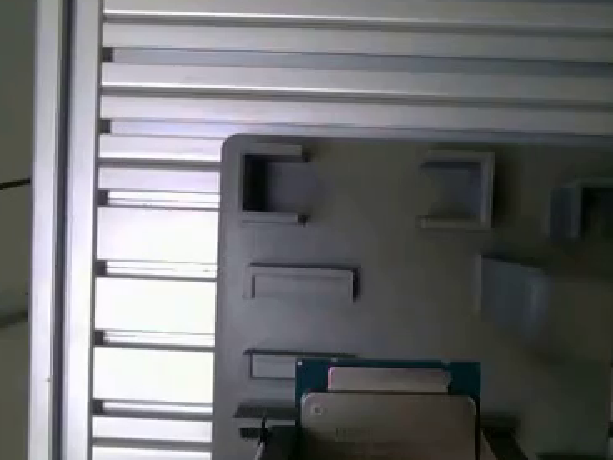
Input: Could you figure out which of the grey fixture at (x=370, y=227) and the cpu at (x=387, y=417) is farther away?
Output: grey fixture
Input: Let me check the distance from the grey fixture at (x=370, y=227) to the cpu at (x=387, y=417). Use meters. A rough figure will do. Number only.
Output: 0.21
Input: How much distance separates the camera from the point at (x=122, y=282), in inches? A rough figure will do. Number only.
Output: 15
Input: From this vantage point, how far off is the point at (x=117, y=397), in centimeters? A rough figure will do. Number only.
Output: 37
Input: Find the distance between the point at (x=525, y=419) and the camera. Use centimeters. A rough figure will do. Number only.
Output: 35
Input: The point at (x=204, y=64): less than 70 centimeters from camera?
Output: Yes.
